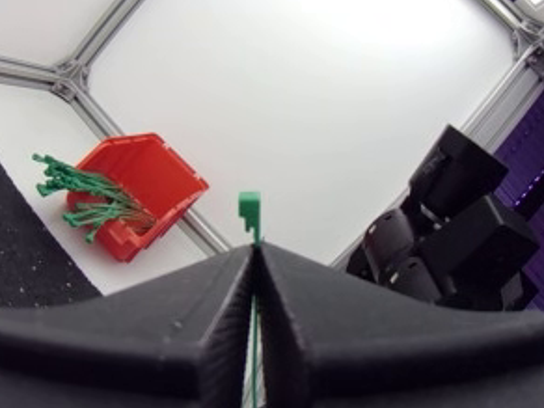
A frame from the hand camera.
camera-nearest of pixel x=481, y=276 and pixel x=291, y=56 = Pixel x=481, y=276.
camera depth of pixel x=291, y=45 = 78.3 cm.
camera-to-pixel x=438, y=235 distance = 23.8 cm.
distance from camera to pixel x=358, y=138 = 79.1 cm.
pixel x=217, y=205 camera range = 85.9 cm.
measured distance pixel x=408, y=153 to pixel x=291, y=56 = 29.7 cm.
